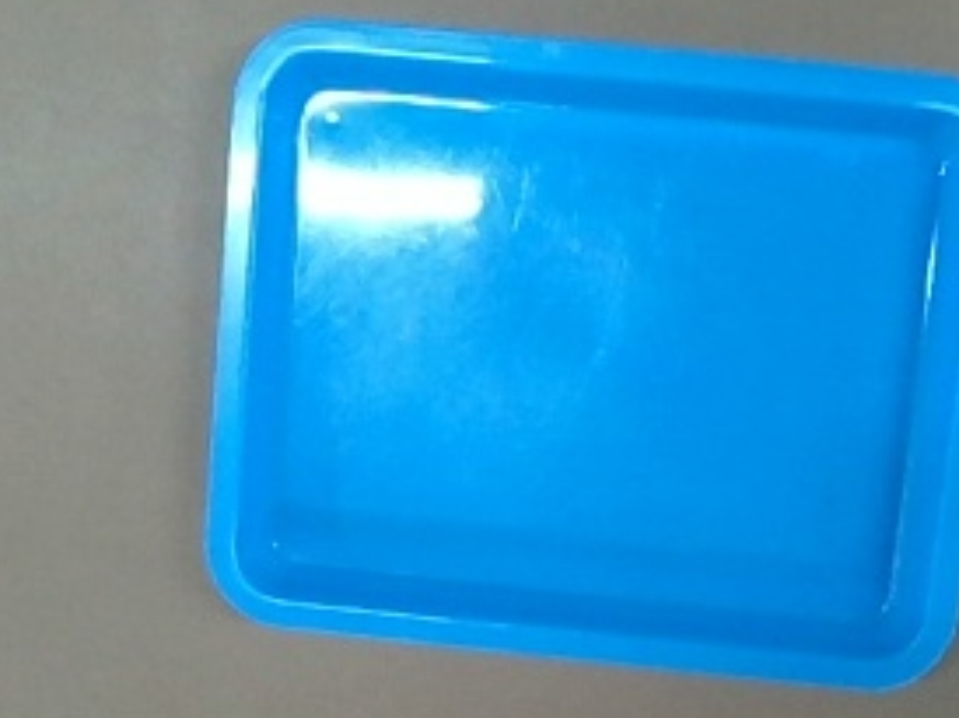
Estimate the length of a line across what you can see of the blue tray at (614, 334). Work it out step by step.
Real span ≈ 26.3 cm
Opposite edges: (572, 658), (634, 52)
Span in pixels = √((634 - 572)² + (658 - 52)²) = 609 px
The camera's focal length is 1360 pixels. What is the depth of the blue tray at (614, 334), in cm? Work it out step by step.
Distance = focal length · real span / span in pixels = 1360 · 26.3 / 609 = 58.7 cm
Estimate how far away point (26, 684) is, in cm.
64.5
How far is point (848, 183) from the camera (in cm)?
59.9
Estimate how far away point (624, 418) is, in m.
0.616
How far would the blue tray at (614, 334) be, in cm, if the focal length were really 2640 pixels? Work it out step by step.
Distance = focal length · real span / span in pixels = 2640 · 26.3 / 609 = 114.0 cm
